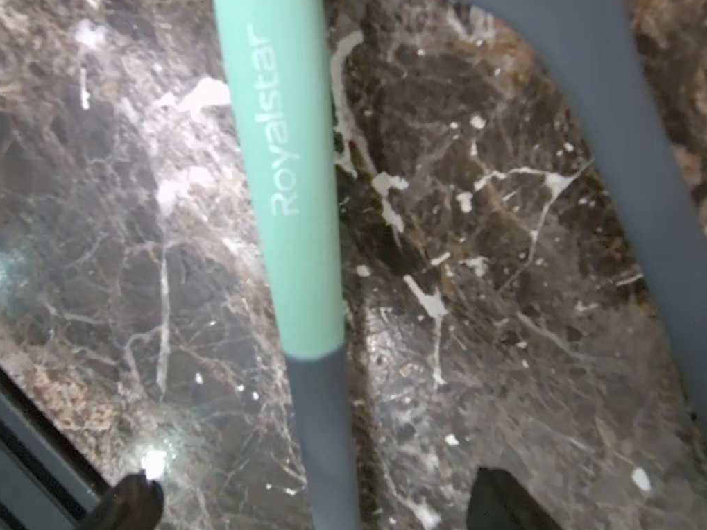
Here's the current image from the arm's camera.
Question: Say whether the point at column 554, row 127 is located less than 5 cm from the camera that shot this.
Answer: no

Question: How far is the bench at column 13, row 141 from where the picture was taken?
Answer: around 12.6 cm

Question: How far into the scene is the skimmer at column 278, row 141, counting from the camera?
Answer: around 8.9 cm

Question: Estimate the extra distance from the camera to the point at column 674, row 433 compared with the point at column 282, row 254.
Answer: around 3.2 cm

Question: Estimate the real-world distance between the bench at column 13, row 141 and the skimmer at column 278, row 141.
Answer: around 9.3 cm

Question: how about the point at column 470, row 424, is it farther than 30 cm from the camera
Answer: no

